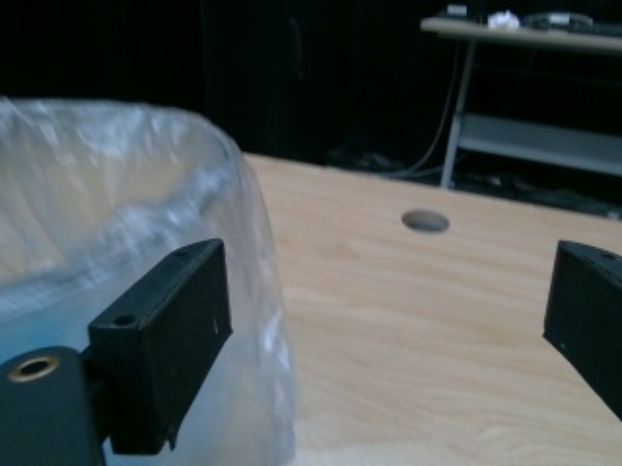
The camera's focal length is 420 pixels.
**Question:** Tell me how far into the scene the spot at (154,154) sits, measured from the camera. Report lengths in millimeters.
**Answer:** 191 mm.

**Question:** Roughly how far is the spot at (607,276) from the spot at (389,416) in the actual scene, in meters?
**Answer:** 0.191 m.

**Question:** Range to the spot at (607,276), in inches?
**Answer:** 2.9 in.

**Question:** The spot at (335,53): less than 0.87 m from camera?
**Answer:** No.

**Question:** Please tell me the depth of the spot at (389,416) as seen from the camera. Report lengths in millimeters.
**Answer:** 237 mm.

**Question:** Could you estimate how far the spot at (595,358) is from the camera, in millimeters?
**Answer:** 76 mm.

